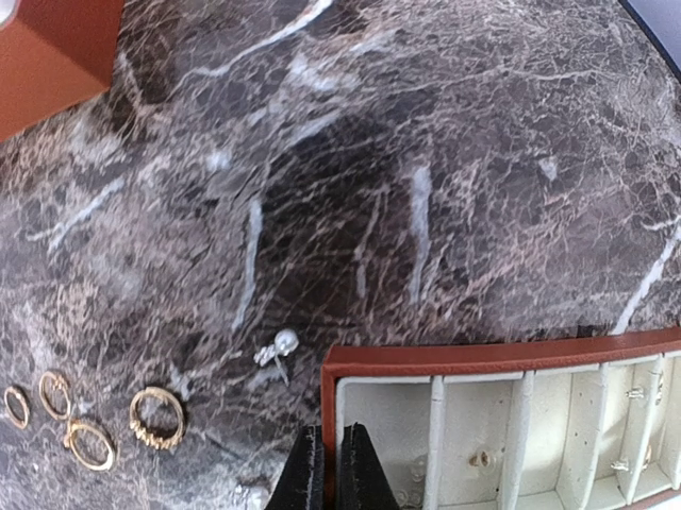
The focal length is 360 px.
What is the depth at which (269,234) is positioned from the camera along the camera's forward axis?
11.2 centimetres

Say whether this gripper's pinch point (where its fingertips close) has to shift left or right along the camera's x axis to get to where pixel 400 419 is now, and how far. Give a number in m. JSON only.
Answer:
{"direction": "right", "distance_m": 0.021}

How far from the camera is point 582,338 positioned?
10.0cm

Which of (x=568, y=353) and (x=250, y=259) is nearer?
(x=568, y=353)

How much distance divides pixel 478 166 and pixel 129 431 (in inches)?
6.14

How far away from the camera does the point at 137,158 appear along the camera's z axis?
0.388ft

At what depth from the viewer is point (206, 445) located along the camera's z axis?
110 mm

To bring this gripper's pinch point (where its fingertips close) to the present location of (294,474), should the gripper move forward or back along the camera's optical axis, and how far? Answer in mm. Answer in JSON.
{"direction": "back", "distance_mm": 25}

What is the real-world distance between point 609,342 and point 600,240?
0.115 feet

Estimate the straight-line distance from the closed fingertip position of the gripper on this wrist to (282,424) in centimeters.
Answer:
2.2

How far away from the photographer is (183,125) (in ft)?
0.384

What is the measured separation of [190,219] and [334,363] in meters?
0.067

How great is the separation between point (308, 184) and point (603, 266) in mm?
104

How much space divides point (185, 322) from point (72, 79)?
10.4cm

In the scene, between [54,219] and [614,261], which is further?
[54,219]

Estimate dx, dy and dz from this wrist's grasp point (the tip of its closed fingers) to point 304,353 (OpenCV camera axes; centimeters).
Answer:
(-0.8, -2.2, 1.5)

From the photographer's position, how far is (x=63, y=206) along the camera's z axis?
0.121 meters

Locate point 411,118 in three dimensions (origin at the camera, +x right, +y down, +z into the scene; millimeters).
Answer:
(26, -44, 110)

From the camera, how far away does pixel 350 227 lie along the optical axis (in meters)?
0.110

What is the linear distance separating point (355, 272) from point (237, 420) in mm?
62

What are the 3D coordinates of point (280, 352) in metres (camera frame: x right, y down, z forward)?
(-0.015, 0.029, 0.107)

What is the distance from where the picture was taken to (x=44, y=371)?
0.388ft

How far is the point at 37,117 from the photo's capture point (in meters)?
0.120

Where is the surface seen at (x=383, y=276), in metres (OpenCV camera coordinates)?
(0.016, 0.006, 0.108)
